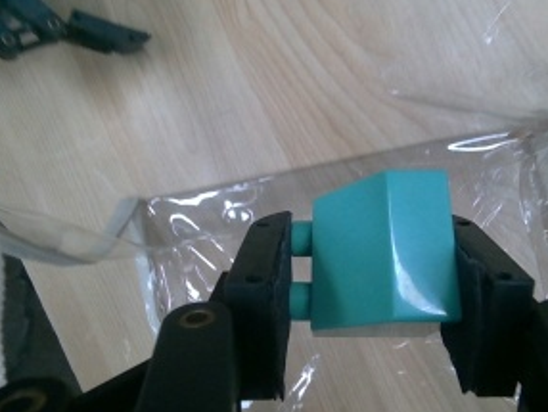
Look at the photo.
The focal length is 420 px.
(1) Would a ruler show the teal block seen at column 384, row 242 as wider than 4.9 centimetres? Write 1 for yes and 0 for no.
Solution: 0
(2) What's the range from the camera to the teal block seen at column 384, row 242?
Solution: 8.4 centimetres
